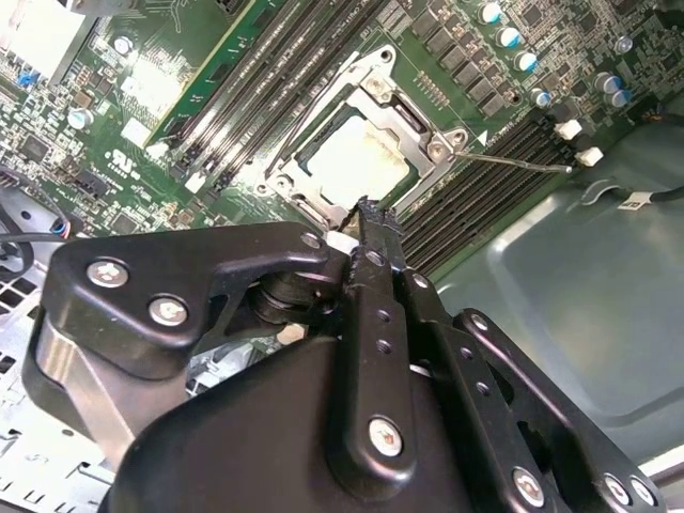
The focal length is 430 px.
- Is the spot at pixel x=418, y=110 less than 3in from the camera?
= No.
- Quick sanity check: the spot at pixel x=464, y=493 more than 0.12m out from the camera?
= No.
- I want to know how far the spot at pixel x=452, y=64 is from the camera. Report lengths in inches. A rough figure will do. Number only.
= 8
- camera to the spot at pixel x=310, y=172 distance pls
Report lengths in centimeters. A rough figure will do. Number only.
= 22
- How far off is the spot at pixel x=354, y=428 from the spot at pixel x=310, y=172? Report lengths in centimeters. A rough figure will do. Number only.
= 18
